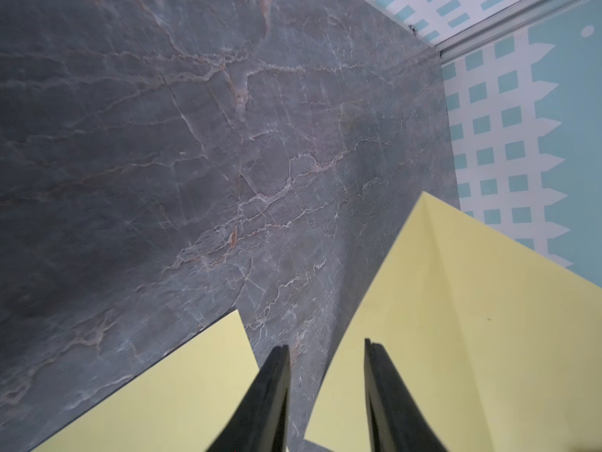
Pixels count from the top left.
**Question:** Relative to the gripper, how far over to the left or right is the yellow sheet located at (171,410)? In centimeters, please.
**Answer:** 7 left

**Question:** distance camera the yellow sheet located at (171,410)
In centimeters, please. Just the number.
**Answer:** 12

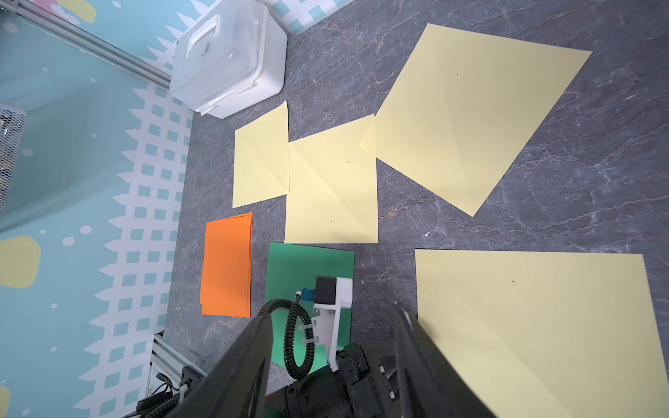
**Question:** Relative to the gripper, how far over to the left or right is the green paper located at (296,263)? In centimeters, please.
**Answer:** 6 left

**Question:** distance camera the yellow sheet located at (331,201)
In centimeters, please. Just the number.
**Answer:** 40

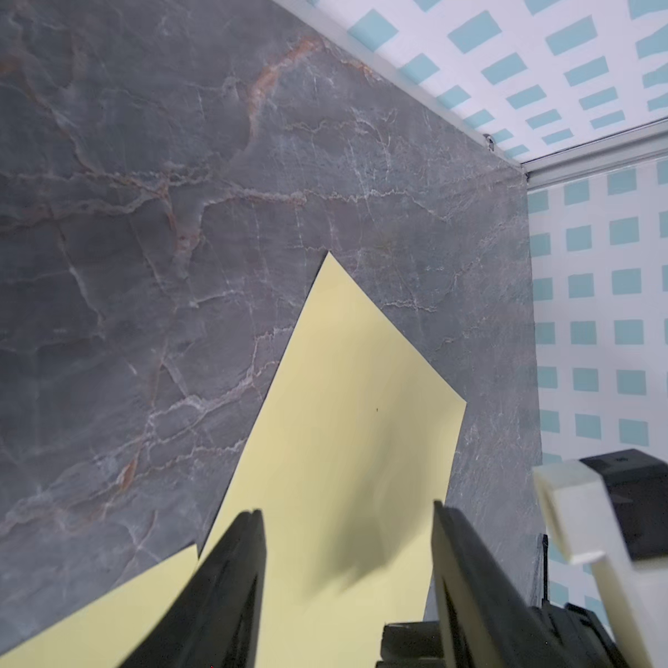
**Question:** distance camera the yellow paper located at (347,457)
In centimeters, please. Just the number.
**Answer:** 21

